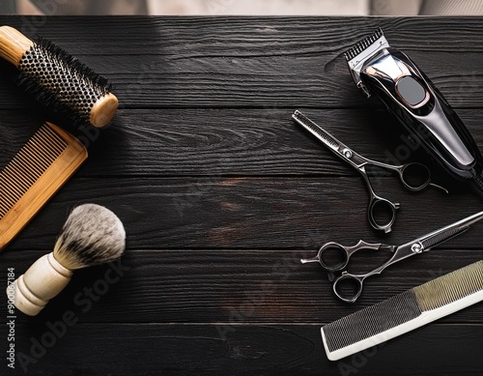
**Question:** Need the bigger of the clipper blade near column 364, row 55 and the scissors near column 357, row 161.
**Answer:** the scissors

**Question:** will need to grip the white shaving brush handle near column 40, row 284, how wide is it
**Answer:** approximately 33 mm

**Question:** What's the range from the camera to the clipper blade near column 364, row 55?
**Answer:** approximately 867 mm

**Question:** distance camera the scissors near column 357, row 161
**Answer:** approximately 882 mm

